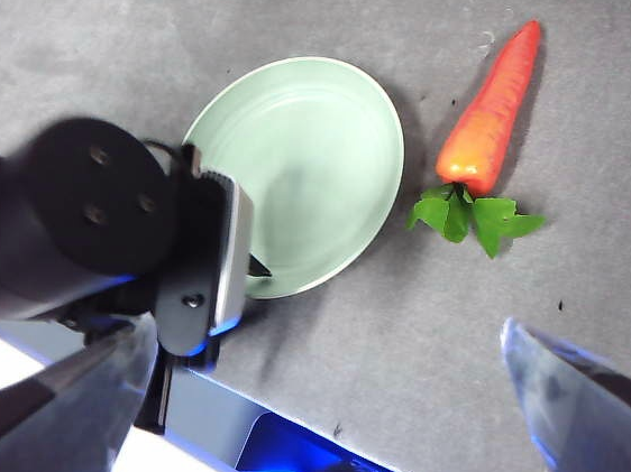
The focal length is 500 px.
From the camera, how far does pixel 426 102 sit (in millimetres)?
384

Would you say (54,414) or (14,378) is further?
(14,378)

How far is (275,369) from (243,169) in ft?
0.552

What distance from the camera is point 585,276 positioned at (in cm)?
30.4

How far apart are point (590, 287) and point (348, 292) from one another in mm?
154

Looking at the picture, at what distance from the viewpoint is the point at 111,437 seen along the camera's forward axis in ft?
0.360

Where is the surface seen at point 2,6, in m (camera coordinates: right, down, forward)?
(-0.399, -0.294, 0.658)

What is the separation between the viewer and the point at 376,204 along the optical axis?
368mm

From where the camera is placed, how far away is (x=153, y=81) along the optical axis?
506 mm

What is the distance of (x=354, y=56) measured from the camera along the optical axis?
1.387ft

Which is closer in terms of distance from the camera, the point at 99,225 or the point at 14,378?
the point at 99,225

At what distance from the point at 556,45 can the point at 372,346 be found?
25.0 cm

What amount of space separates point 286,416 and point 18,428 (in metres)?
0.288

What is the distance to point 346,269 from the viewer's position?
0.368 m

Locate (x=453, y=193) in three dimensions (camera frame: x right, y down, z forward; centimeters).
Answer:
(8.8, -2.7, 31.9)

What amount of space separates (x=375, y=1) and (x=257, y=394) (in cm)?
33.4

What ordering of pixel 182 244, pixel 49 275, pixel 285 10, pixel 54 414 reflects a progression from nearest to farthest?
pixel 54 414 < pixel 49 275 < pixel 182 244 < pixel 285 10

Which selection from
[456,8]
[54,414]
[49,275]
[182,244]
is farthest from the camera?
[456,8]

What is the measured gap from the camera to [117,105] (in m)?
0.515

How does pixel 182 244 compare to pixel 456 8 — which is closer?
pixel 182 244

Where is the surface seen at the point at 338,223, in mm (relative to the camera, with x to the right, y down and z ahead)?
(17, -9, 381)

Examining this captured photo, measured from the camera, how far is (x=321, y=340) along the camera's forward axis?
1.178ft

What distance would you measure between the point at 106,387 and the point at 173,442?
315mm
